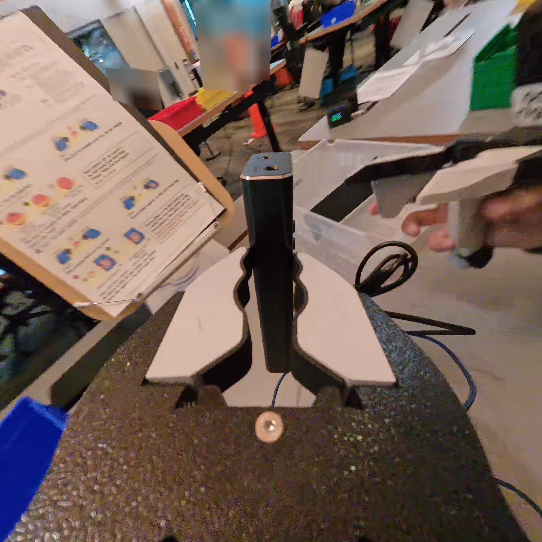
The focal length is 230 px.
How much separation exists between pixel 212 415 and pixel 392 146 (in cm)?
49.7

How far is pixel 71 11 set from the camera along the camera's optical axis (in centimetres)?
450.5

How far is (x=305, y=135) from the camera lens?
80.9 cm

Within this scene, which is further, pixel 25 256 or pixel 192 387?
pixel 25 256

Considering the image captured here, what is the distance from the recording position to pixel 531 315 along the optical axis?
10.28 inches

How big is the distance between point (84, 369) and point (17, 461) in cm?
16.8

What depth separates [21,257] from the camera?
34.4cm

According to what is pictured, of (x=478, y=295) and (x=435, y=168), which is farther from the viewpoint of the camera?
(x=478, y=295)

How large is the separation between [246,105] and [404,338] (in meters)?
2.206

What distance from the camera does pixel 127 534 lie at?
0.119 ft

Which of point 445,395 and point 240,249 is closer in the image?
point 445,395

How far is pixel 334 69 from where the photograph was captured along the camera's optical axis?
275.8 centimetres

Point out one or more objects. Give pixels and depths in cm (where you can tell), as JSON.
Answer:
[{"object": "clear plastic bin", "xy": [331, 164]}, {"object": "black USB hub", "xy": [268, 211], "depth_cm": 11.1}, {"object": "coiled black cable", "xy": [384, 270]}, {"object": "instruction board", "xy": [88, 190], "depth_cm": 37.9}]

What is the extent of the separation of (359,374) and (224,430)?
3.8cm

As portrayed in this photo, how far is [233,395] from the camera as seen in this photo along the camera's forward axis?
33.2 centimetres

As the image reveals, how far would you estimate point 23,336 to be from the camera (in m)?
2.147

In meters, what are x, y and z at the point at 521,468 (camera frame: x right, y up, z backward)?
(0.216, -0.170, -0.196)

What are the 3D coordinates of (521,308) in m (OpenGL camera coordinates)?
(0.295, -0.045, -0.268)
